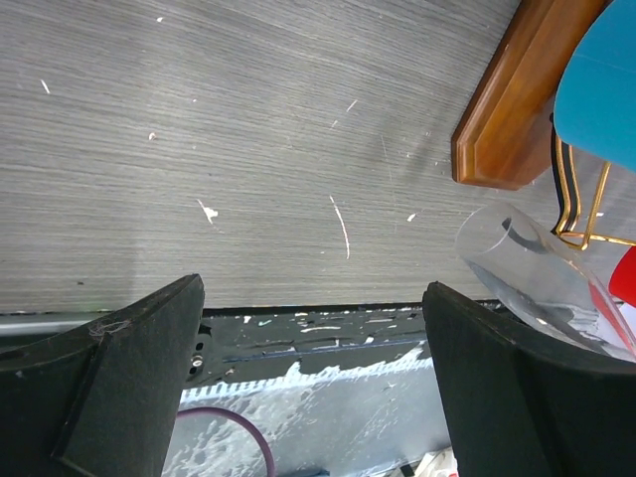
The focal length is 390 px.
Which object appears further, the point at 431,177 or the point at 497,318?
the point at 431,177

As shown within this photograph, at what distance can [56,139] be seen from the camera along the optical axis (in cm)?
21.8

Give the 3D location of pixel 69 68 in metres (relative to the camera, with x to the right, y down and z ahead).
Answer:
(-0.130, -0.090, 0.200)

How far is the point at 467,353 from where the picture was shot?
0.107m

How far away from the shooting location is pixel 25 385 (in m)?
0.059

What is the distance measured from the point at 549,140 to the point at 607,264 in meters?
0.391

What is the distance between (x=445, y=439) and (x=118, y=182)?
878 mm

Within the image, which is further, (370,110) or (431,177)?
(431,177)

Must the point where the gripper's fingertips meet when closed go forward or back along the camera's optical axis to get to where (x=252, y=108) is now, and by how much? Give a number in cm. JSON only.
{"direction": "forward", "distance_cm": 10.1}

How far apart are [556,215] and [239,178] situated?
0.393 metres

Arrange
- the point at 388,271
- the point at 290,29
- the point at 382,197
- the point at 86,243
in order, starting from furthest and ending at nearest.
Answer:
the point at 388,271
the point at 382,197
the point at 86,243
the point at 290,29

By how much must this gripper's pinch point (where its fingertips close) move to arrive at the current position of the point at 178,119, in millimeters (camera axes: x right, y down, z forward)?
(-83, -91, 88)

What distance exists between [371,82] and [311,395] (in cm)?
39.0

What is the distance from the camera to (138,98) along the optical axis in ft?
0.727

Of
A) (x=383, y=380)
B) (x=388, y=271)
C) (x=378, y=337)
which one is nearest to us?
(x=388, y=271)

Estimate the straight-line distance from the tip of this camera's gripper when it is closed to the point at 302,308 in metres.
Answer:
0.251

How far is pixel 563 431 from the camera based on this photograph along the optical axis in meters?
0.066

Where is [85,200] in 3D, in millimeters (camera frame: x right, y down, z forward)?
(-147, -26, 245)

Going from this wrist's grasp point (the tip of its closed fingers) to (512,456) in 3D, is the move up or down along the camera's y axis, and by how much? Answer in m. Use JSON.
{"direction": "down", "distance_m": 0.030}

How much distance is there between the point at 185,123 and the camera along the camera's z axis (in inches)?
9.46

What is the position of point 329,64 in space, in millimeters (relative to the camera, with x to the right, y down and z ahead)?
(7, -114, 252)

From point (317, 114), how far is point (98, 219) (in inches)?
6.41

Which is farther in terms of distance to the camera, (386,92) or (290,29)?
(386,92)

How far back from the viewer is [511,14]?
279mm

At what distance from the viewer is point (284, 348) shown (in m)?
0.423

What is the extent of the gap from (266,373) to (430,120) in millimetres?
311

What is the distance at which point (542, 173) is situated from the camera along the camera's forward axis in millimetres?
408
